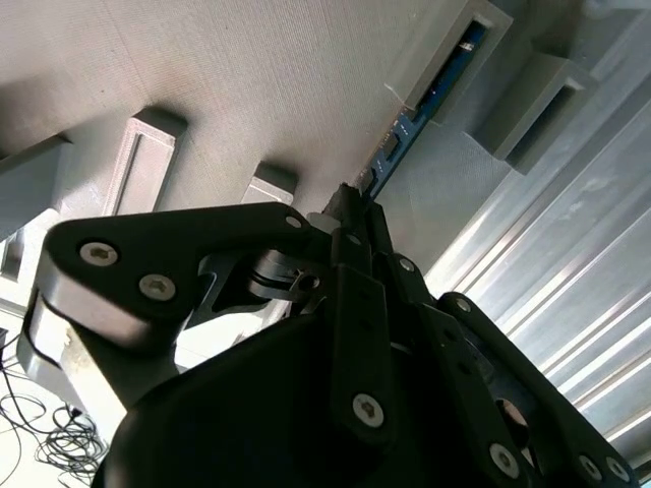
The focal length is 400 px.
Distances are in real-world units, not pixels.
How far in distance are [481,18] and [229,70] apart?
8.4 centimetres

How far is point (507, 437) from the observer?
74mm

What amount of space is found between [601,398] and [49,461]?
1.869 metres

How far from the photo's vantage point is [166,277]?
79 millimetres

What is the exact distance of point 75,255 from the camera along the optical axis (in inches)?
2.89

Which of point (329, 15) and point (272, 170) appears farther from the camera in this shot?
point (272, 170)

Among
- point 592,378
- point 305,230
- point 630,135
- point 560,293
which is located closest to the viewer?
point 305,230

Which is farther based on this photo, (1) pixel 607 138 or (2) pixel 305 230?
(1) pixel 607 138

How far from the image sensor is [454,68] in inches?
4.72

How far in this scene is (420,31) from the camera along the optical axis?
0.136 metres

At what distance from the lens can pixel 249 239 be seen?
103 millimetres

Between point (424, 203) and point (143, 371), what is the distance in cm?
12.9

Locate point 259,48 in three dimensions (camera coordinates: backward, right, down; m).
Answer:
(-0.139, -0.022, -0.067)

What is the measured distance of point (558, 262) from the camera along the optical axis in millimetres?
191

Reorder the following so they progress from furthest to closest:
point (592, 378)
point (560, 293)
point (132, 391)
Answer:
1. point (592, 378)
2. point (560, 293)
3. point (132, 391)

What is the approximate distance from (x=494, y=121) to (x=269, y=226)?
9.0 cm

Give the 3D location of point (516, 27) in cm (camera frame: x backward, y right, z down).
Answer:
(-13.5, 6.5, -7.2)

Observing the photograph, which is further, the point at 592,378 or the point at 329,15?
the point at 592,378

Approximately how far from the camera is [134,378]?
0.070 metres

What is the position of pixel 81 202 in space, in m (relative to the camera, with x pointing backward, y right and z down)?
(-0.170, -0.103, -0.016)

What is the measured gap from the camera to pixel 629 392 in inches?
9.42

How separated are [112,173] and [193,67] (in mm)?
57

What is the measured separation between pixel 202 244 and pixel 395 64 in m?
0.096
